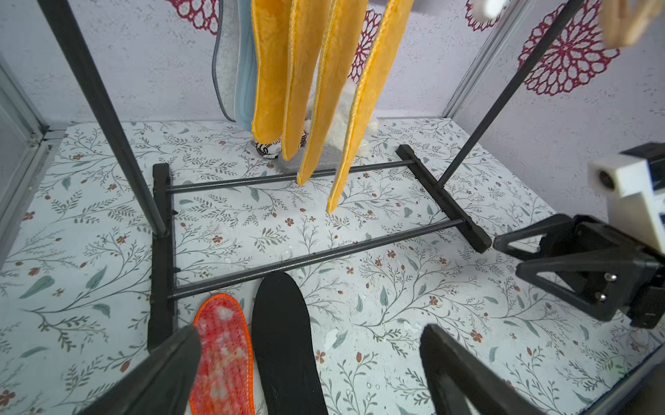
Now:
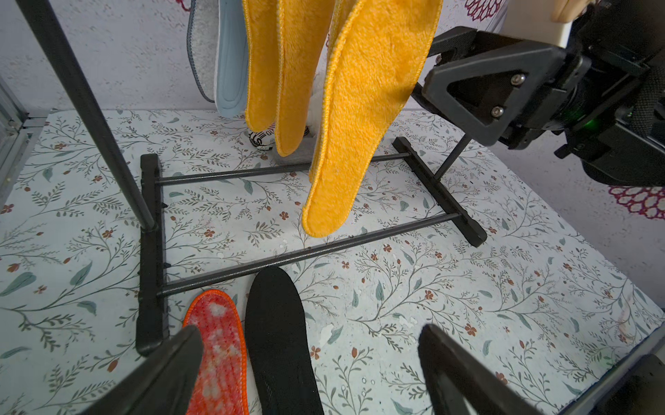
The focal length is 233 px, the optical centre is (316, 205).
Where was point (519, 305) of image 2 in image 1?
[526, 312]
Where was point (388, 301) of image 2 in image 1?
[392, 306]
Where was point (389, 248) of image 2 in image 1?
[393, 254]
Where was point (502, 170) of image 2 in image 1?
[506, 176]
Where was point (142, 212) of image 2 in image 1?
[155, 218]
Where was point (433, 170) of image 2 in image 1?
[437, 177]
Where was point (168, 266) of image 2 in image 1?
[178, 270]
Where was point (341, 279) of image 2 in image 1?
[345, 285]
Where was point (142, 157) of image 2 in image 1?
[154, 166]
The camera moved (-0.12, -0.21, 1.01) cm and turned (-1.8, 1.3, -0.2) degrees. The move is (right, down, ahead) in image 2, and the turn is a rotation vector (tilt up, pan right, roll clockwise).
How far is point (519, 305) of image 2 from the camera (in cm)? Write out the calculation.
Same point in image 1: (526, 312)
Lens distortion: small
Corrected for the turn = (526, 312) rotated by (1.8, -1.3, 0.2) degrees = (514, 302)
Shift in x = 514 - 519 = -5 px, too small to triangulate
Depth ≈ 41.1 cm
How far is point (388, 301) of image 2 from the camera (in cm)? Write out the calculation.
Same point in image 1: (392, 306)
Lens distortion: small
Corrected for the turn = (392, 306) rotated by (1.8, -1.3, 0.2) degrees = (385, 297)
Shift in y = 297 - 301 = -4 px, too small to triangulate
Depth ≈ 35.6 cm
